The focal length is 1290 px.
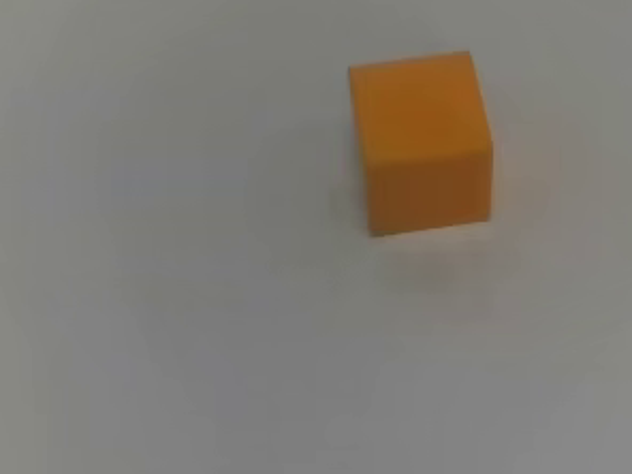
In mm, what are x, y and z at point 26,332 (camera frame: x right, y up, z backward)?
(-85, -28, -389)

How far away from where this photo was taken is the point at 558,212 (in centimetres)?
40.1

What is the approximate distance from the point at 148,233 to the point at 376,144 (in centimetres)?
8.2

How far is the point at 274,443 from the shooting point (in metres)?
0.362

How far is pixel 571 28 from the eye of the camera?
0.446 m

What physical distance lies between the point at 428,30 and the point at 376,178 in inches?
3.83

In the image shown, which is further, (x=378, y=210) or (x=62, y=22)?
(x=62, y=22)

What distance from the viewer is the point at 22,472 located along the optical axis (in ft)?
1.188

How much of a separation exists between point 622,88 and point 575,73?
1.7cm

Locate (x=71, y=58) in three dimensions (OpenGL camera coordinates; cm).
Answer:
(-8.4, 6.2, -45.3)

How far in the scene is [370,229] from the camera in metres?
0.398

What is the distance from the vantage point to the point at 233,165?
421mm

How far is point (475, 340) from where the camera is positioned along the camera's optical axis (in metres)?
0.376

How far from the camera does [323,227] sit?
1.323 feet

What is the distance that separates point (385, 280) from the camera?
0.390 meters

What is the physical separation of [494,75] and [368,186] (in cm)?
8.4

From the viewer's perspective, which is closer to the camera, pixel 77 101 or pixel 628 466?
pixel 628 466

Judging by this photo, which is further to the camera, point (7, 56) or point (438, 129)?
point (7, 56)

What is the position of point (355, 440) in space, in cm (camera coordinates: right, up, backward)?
(1.1, -5.7, -36.0)

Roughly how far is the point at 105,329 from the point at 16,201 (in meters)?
0.059
